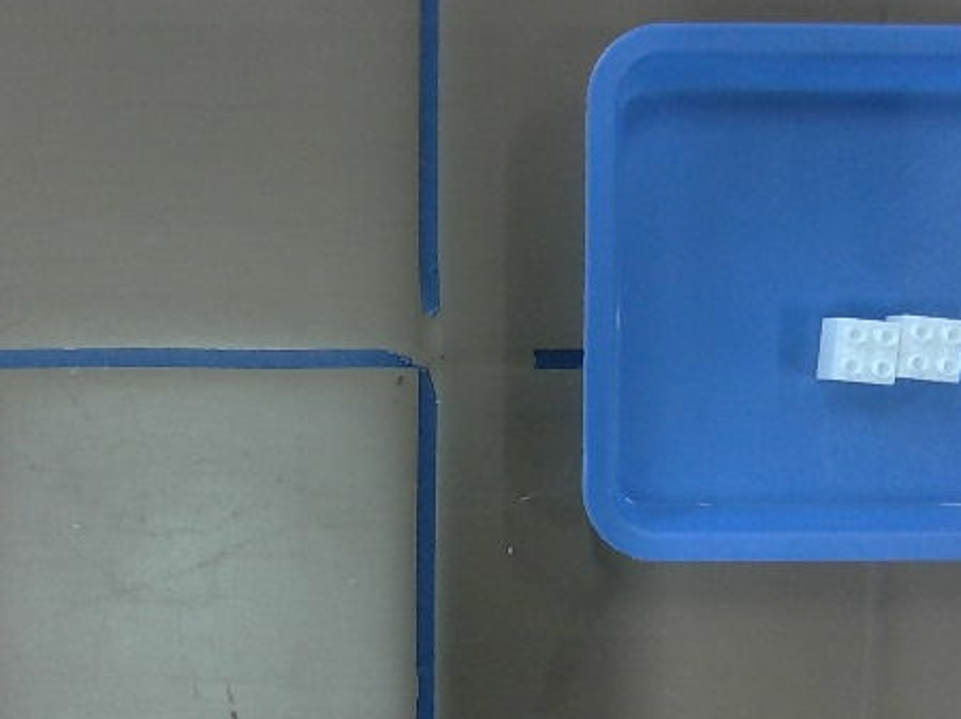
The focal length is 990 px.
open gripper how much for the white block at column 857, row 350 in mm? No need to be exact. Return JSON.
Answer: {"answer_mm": 37}
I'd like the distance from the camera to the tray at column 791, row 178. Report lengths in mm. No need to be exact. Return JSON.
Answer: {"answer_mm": 514}
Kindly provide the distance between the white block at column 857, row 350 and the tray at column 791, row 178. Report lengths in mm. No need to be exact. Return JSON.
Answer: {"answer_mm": 96}
